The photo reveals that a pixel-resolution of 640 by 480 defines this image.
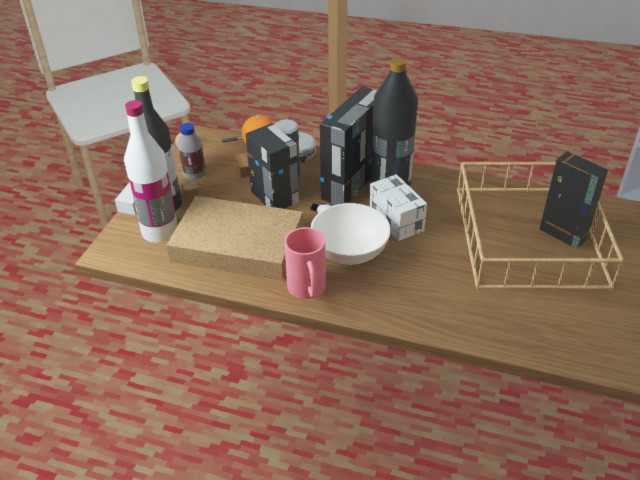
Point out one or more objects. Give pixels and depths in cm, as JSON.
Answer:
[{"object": "bottle", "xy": [191, 153], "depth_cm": 160.0}]

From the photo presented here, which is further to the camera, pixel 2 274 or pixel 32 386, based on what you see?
pixel 2 274

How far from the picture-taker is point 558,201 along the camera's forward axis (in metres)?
1.432

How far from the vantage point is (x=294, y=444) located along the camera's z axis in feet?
7.016

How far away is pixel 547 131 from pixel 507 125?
18.1cm

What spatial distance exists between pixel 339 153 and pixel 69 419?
4.276 ft

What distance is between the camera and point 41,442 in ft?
7.070

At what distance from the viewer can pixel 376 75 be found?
3.743m

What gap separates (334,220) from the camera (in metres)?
1.488

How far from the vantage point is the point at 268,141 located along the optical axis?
148.4 cm

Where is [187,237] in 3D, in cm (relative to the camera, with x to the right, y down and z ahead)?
(-26.0, -0.5, 143.0)

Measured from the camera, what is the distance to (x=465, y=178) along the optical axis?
59.44 inches

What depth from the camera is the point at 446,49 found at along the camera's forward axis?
3.942m

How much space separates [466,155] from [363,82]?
77.1 cm

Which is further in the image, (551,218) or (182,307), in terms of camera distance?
(182,307)

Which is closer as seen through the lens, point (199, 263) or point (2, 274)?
point (199, 263)

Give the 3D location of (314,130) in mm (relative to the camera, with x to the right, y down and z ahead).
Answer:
(-25, -506, 3372)

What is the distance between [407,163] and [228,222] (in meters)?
0.392
